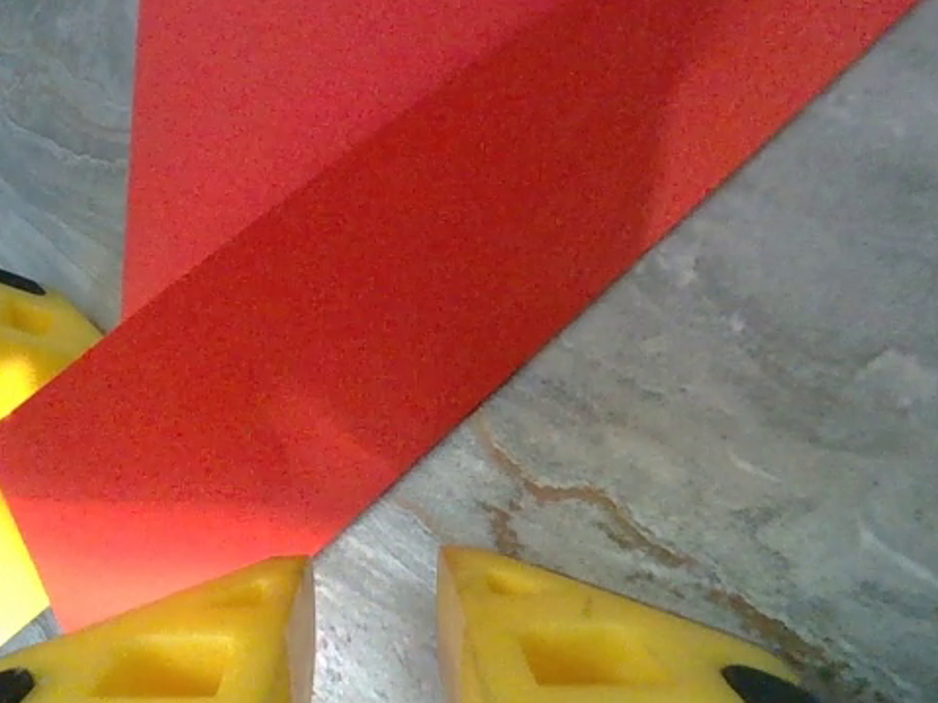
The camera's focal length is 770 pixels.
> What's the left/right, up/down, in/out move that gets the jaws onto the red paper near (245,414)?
left by 1.9 cm, up by 0.8 cm, forward by 2.6 cm
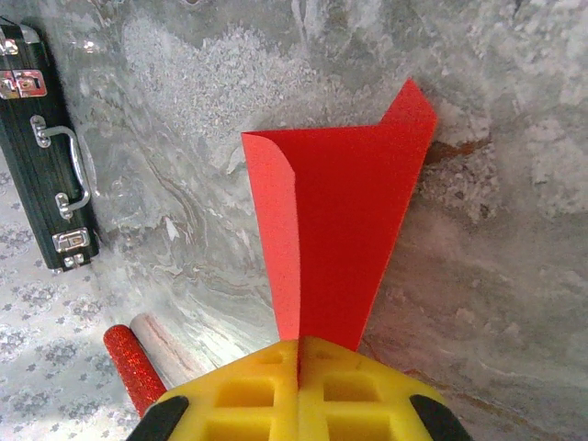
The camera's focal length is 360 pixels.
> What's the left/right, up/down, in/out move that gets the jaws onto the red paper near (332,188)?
right by 0.9 cm, up by 4.0 cm, forward by 1.9 cm
